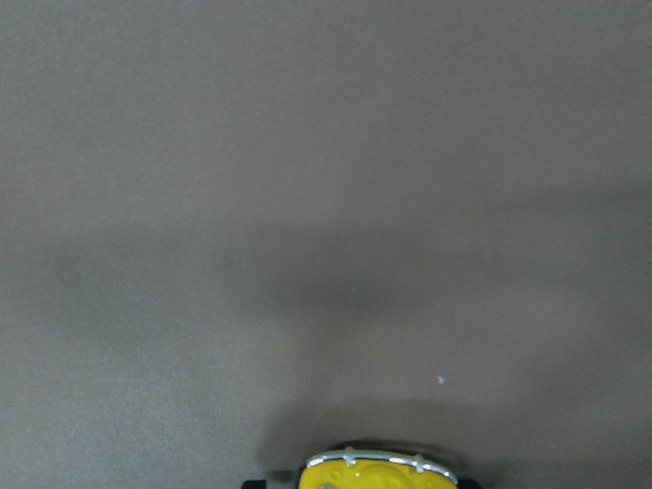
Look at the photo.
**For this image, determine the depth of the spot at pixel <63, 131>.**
16.7 cm

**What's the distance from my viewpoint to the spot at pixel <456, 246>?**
16.8 cm

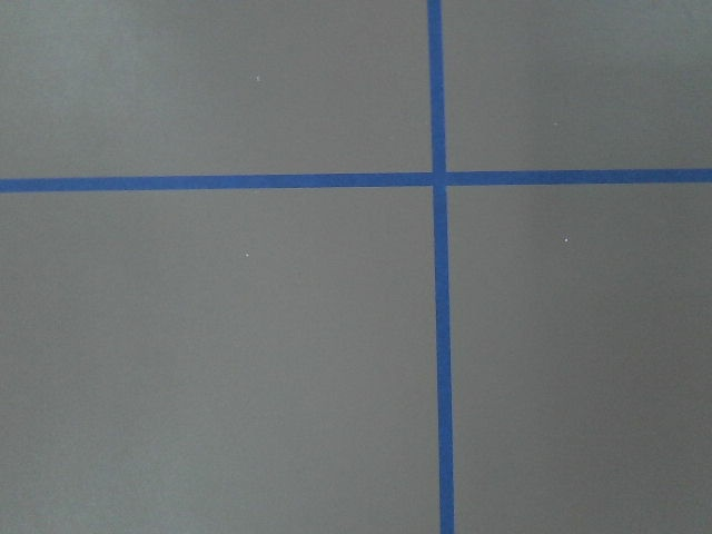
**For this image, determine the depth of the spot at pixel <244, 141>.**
36.8 cm

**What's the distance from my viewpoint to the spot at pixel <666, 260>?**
36.1 cm

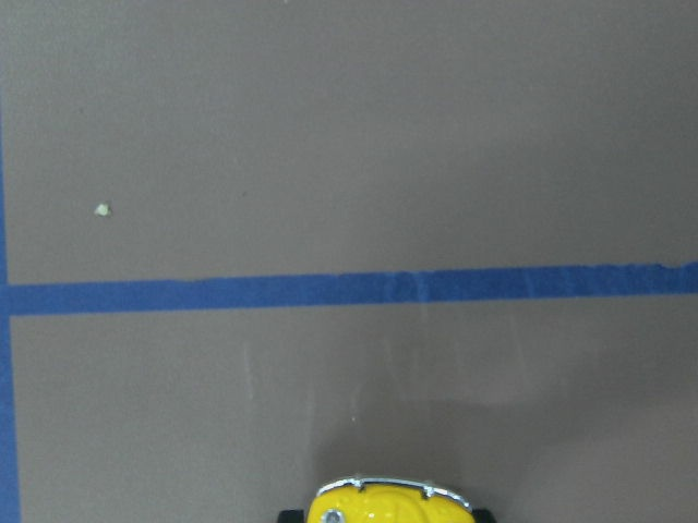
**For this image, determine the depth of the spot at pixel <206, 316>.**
16.3 cm

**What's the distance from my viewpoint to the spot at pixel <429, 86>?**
16.0 cm

